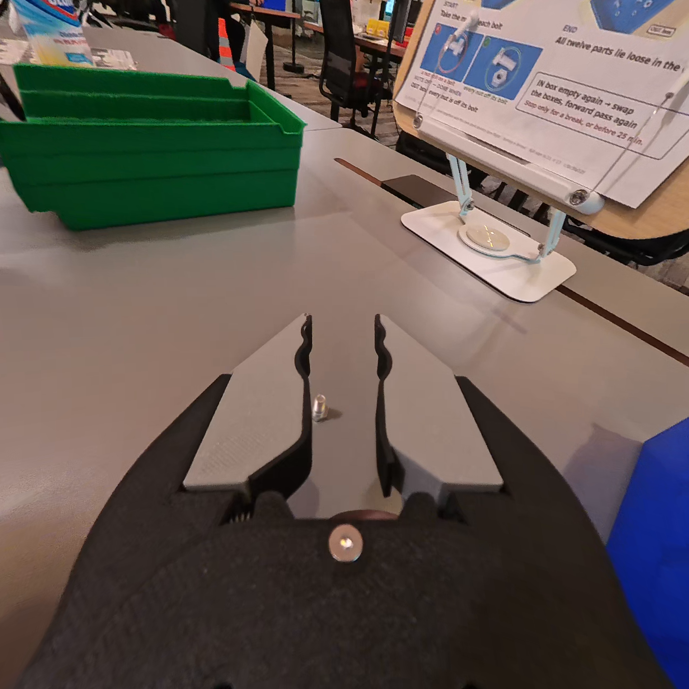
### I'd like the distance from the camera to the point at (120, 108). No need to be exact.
40 cm from the camera.

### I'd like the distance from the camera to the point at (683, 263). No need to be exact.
227 cm from the camera.

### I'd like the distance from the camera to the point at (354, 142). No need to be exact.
65 cm from the camera.

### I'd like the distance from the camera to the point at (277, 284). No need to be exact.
31 cm from the camera.

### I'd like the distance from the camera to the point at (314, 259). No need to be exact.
35 cm from the camera.

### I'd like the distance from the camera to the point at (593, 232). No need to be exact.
152 cm from the camera.

